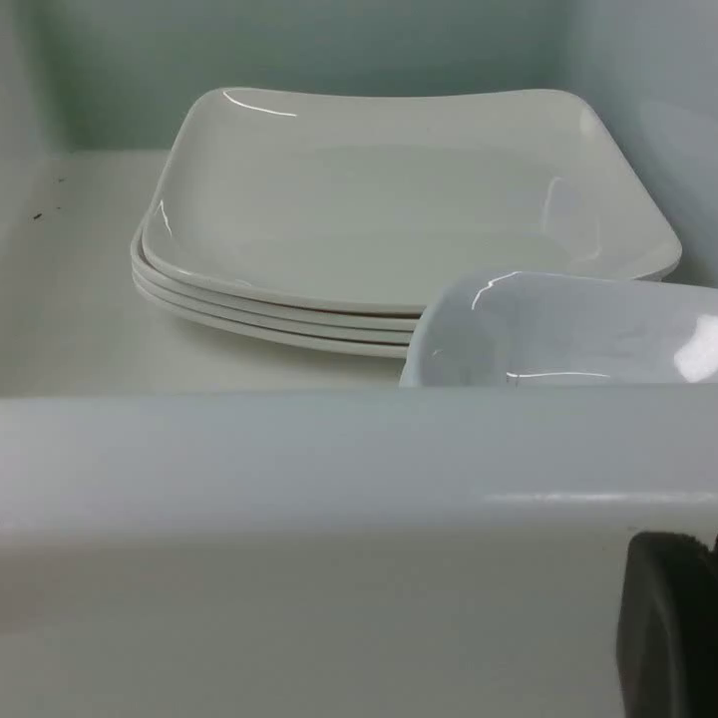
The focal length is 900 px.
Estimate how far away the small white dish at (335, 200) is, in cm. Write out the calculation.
Physical size ≈ 23.3 cm
Edge pixels: (153, 201), (652, 203)
Size in pixels = √((652 − 153)² + (203 − 201)²) = 499 px
Distance from the camera = focal length × physical size ÷ size in pixels = 900 × 23.3 ÷ 499 = 42.0 cm
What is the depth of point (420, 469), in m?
0.13
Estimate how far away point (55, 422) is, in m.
0.14
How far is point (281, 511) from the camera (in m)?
0.12
